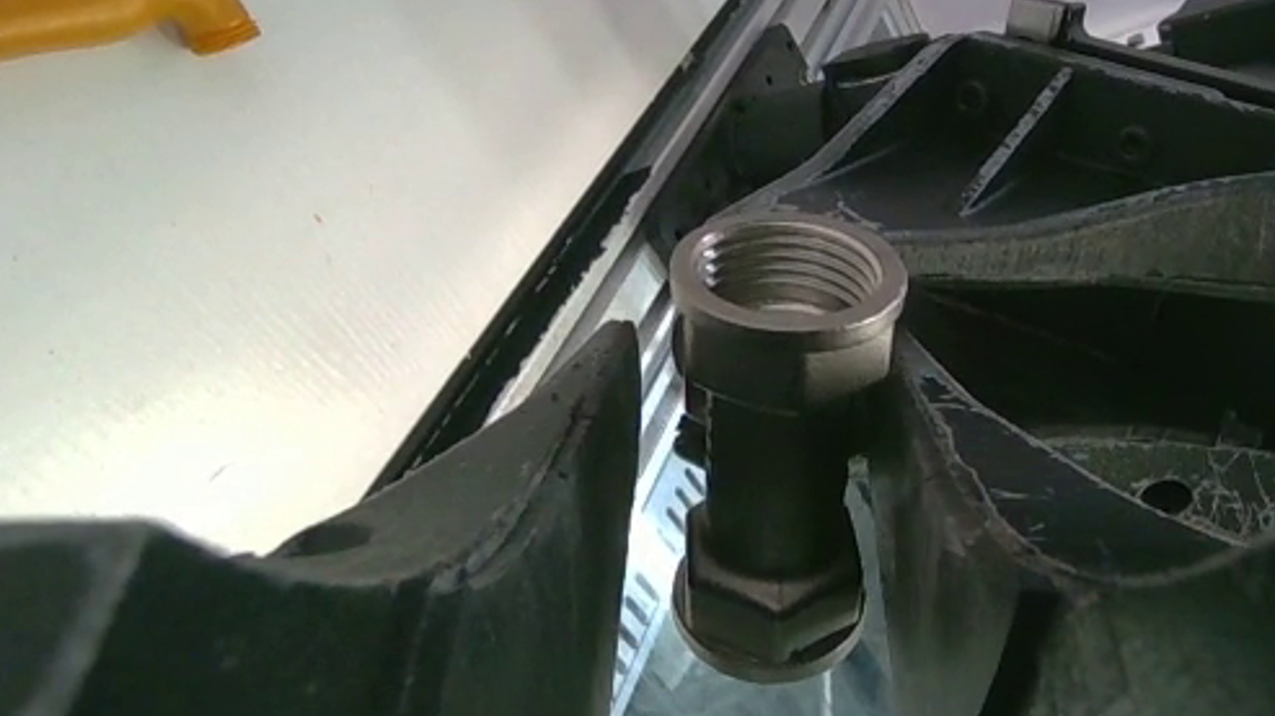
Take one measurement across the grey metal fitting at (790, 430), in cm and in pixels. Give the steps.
Real size ≈ 5.7 cm
Endpoints: (790, 215), (790, 678)
Size in the image = 678 - 215 = 463 px
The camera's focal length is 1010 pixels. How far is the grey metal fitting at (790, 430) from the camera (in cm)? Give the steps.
Depth = focal length · real size / size in the image = 1010 · 5.7 / 463 = 12.4 cm
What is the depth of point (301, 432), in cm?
31.1
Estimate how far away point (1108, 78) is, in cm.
17.2
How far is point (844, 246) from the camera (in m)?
0.125
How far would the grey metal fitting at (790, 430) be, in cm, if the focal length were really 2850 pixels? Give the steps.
Depth = focal length · real size / size in the image = 2850 · 5.7 / 463 = 35.1 cm
